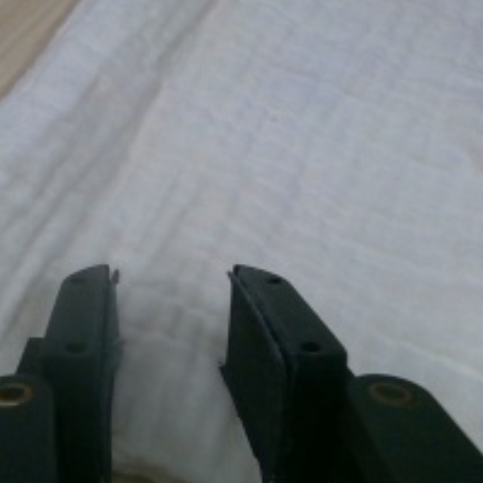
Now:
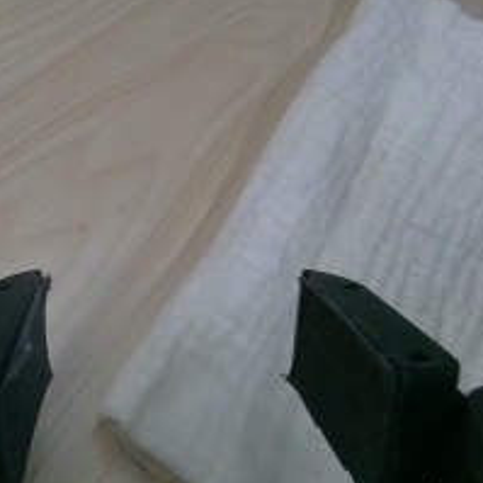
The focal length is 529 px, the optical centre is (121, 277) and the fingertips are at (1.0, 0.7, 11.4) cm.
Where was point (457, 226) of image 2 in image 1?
[335, 64]
